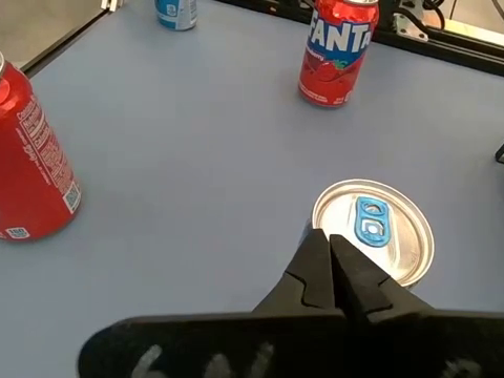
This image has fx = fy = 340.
Question: Hey, quick one: is the blue can at 184,21 or the red can at 18,190 closer to the gripper's fingertips?
Answer: red can

Question: From the camera's view, to reach the red can at 18,190, which way must the silver can at 363,211 travel horizontally?
Answer: left

Question: Does sliding the silver can at 363,211 across to the blue can at 184,21 bring it closer to the camera or take it farther from the camera?
Answer: farther

Question: Given the blue can at 184,21, is the silver can at 363,211 down or up from it in the picture?
Answer: down

